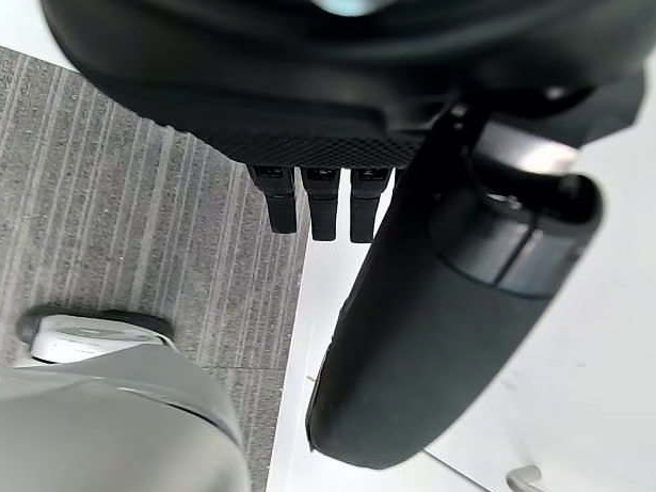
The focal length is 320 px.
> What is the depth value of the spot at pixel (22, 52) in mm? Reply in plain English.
The depth of the spot at pixel (22, 52) is 486 millimeters.
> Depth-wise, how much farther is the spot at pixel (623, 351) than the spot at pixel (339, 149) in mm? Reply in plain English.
Subtracting the depth of the spot at pixel (339, 149) from that of the spot at pixel (623, 351) gives 104 millimeters.
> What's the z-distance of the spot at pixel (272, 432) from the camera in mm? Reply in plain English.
The spot at pixel (272, 432) appears at a camera distance of 610 millimeters.
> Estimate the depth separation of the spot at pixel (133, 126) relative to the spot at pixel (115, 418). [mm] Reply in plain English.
The spot at pixel (133, 126) sits deeper in the scene than the spot at pixel (115, 418), by 419 millimeters.
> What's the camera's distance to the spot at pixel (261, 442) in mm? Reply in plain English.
The depth of the spot at pixel (261, 442) is 599 millimeters.
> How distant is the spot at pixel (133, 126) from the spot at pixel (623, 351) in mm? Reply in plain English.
Going straight from the spot at pixel (623, 351) to the spot at pixel (133, 126) covers 668 millimeters.
